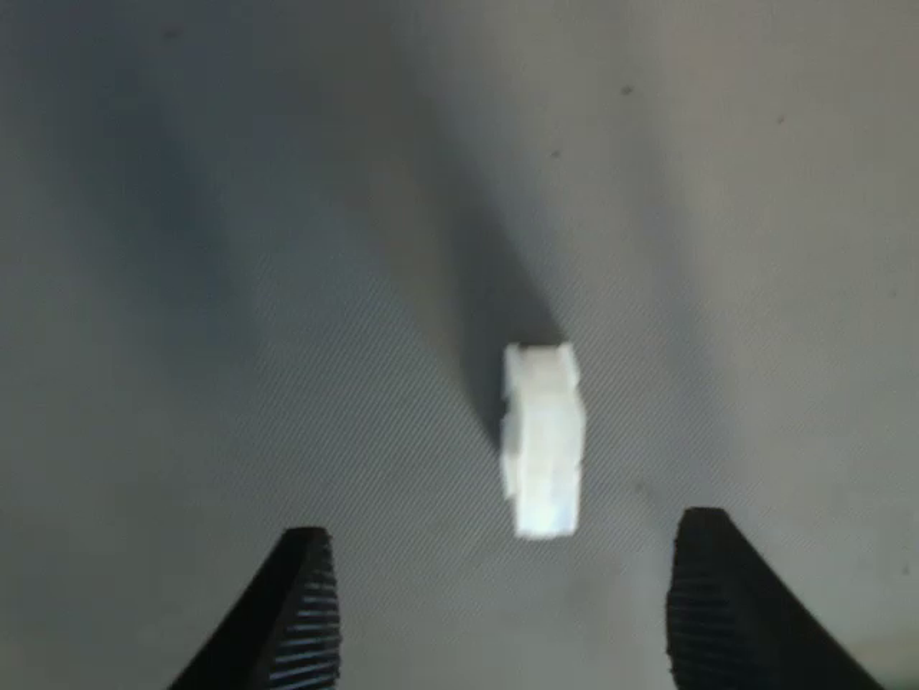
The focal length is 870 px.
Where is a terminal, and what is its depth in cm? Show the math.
Position in the image: (543, 443)
Edge pixels: (542, 345), (542, 539)
Size in pixels = 539 - 345 = 194 px
Actual size ~ 3.3 cm
Distance = focal length * actual size / size in pixels = 870 * 3.3 / 194 = 14.8 cm
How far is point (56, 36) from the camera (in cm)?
13.3
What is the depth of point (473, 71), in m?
0.137
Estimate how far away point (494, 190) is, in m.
0.145
